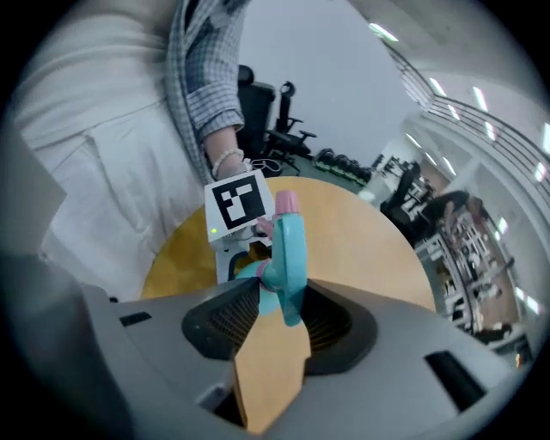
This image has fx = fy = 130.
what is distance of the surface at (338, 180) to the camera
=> The surface at (338, 180) lies at roughly 2502 mm from the camera.
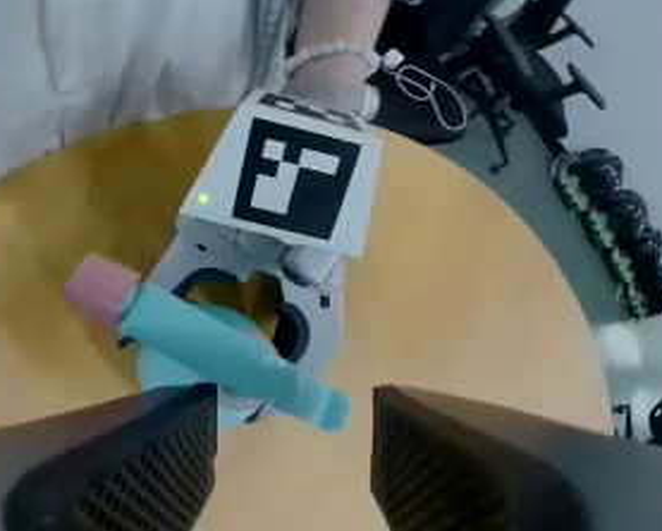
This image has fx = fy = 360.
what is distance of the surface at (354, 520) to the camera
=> The surface at (354, 520) lies at roughly 320 mm from the camera.
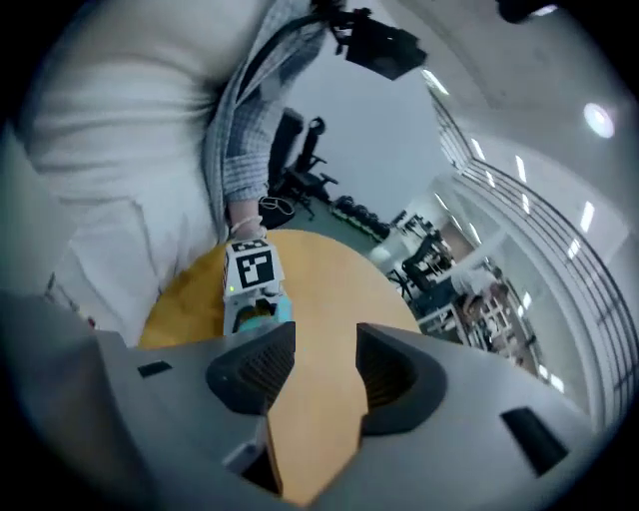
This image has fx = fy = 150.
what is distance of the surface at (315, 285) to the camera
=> The surface at (315, 285) lies at roughly 497 mm from the camera.
